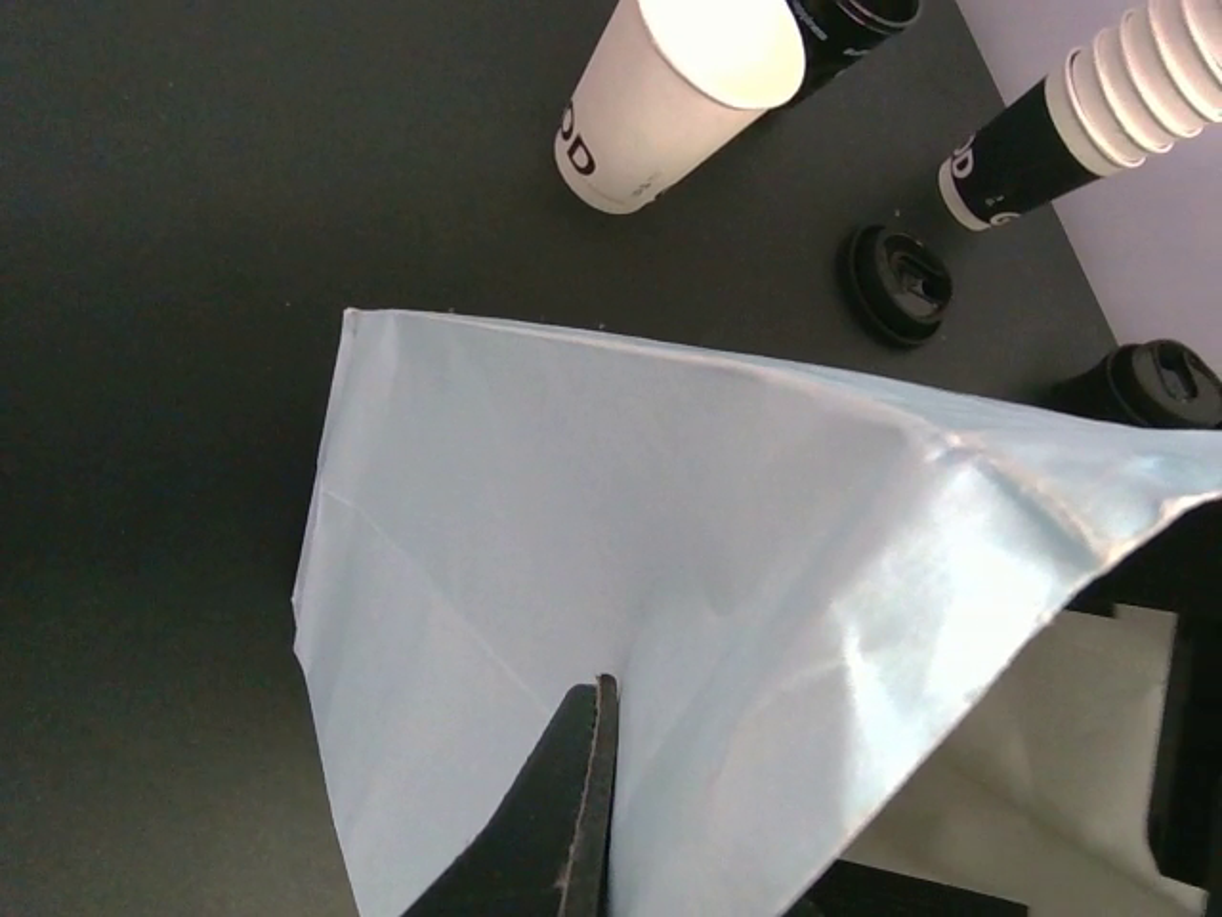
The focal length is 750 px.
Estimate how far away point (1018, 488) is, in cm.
6.3
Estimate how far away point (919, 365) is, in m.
0.501
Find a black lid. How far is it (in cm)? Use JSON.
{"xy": [898, 285], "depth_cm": 47.8}
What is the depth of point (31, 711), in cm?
23.6
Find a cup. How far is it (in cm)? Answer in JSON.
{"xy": [680, 71], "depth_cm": 30.0}
